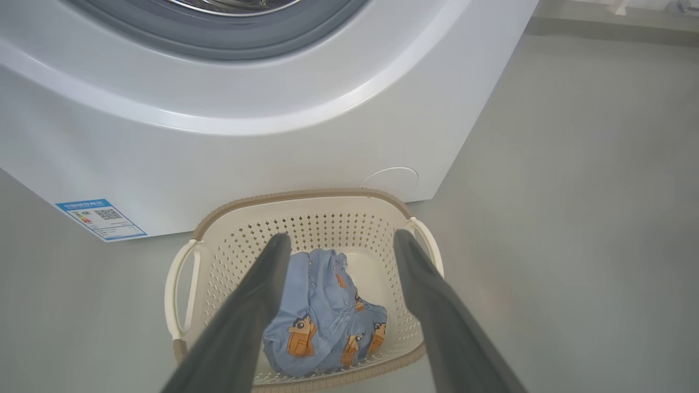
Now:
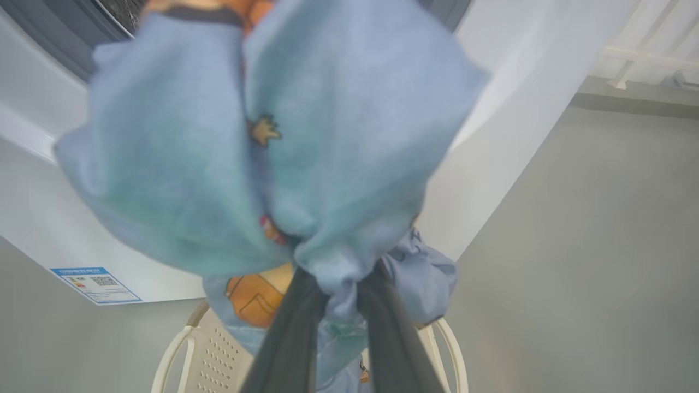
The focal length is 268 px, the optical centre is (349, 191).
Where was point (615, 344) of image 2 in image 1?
[588, 252]
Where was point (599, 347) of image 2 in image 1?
[572, 255]
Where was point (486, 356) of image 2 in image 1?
[468, 264]
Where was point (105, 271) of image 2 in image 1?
[107, 203]
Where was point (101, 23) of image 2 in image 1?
out of view
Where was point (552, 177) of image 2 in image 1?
[541, 106]
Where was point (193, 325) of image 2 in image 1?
[197, 239]
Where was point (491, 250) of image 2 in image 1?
[476, 176]
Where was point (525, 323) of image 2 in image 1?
[504, 237]
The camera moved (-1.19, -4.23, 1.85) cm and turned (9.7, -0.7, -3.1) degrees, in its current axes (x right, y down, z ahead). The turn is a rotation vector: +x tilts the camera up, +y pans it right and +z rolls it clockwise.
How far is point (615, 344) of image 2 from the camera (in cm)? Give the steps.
In image 1: (588, 252)
Lens distortion: too large to triangulate
Estimated depth: about 41.9 cm
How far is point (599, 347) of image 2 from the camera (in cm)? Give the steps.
In image 1: (572, 255)
Lens distortion: too large to triangulate
Estimated depth: about 41.4 cm
